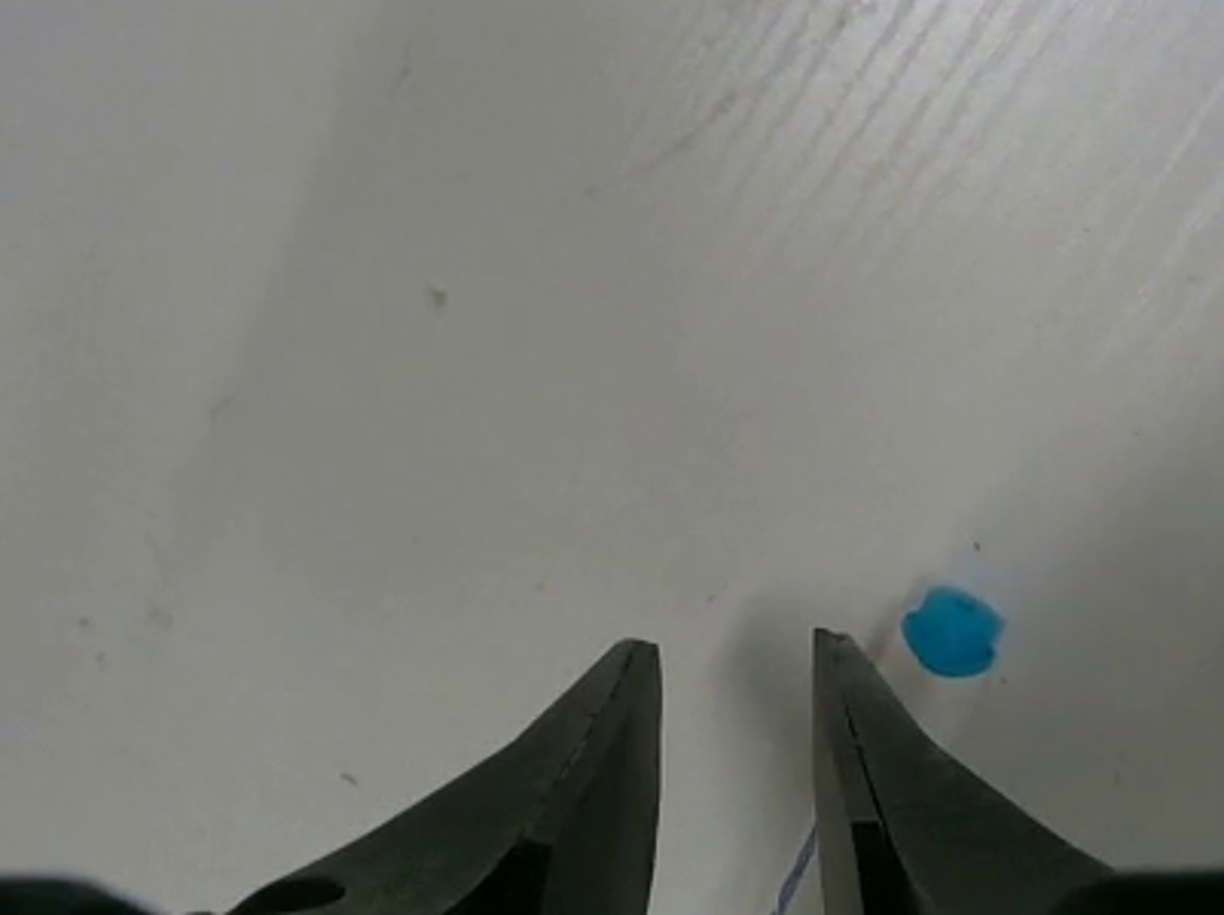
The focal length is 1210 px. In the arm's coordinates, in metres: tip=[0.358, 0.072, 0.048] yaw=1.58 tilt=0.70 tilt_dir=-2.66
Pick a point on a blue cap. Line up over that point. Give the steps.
Blue cap: pixel (950, 632)
Going straight down, the gripper lands at: (798, 604)
Error right in the image ≈ 0.021 m
Error up in the image ≈ -0.001 m
Image right, in the arm's axes = (cos(yaw), sin(yaw)) = (cos(1.58), sin(1.58)) = (-0.009, 1.000)
Image up, in the arm's axes = (-sin(yaw), cos(yaw)) = (-1.000, -0.009)
Move = error right * image right + error up * image up = 0.021 * (-0.009, 1.000) + (-0.001) * (-1.000, -0.009) = (0.001, 0.021) m
Target = tip + move = (0.358, 0.072) + (0.001, 0.021) = (0.359, 0.093) m
Distance to move = sqrt(0.001^2 + 0.021^2) = 0.021 m
Lined up to begin with (within 0.02 m)? 0.021 >= 0.02, so no
